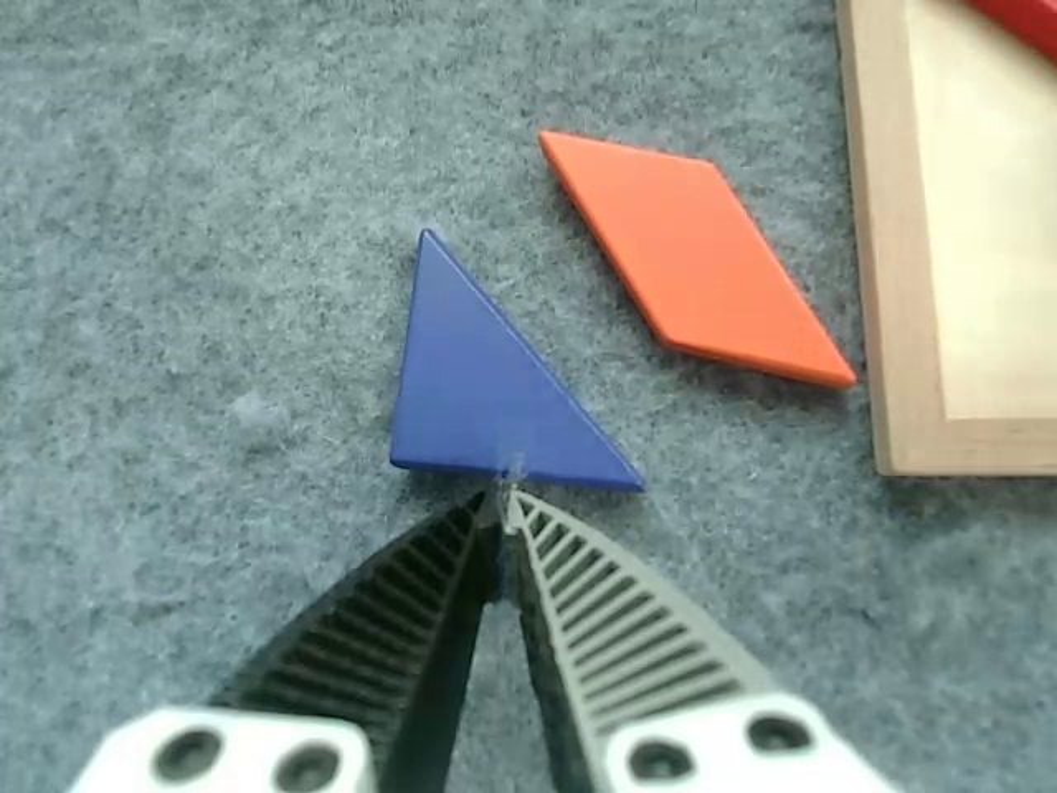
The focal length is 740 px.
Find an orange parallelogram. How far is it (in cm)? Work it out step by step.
Position in the image: (692, 281)
Endpoints: (634, 300), (752, 221)
Apparent size = √((752 - 634)² + (300 - 221)²) = 142 px
Physical size ≈ 2.5 cm
Depth = focal length × physical size / apparent size = 740 × 2.5 / 142 = 13.0 cm
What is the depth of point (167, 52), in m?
0.166
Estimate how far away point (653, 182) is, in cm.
13.7
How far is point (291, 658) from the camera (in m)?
0.088
